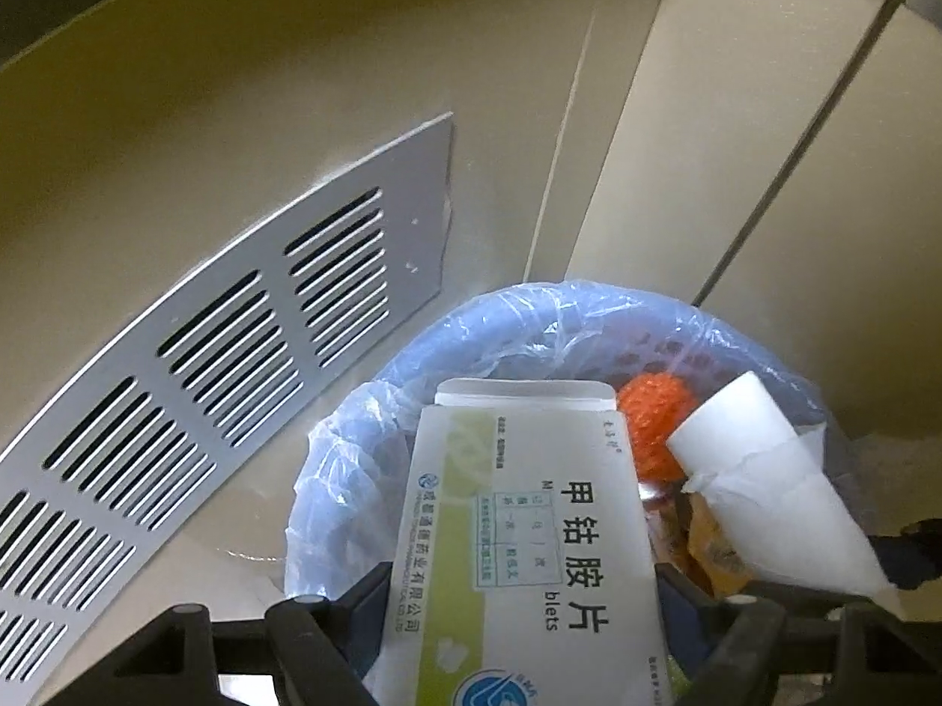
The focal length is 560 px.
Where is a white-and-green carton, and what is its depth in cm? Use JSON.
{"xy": [523, 603], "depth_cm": 13.0}
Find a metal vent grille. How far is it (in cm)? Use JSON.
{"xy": [219, 363], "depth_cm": 12.1}
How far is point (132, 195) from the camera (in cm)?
7.0
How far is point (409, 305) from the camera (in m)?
0.18
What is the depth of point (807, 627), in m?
0.09
